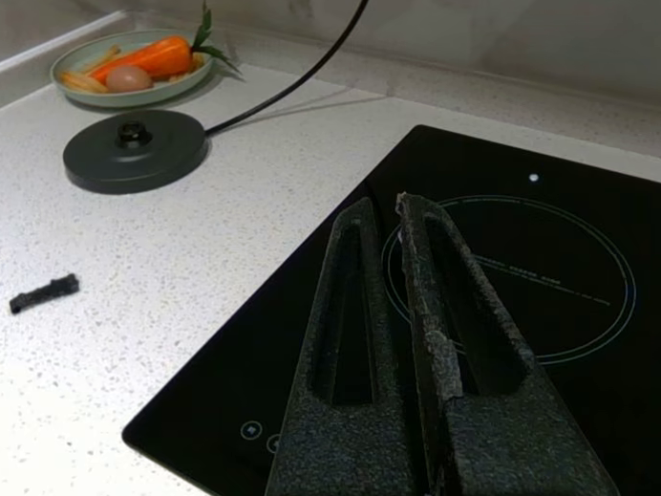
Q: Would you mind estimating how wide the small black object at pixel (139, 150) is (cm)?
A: Around 13.6 centimetres
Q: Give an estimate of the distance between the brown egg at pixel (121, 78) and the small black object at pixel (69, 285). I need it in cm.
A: Around 30.9 centimetres
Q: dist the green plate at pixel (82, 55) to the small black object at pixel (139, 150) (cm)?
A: Around 26.9 centimetres
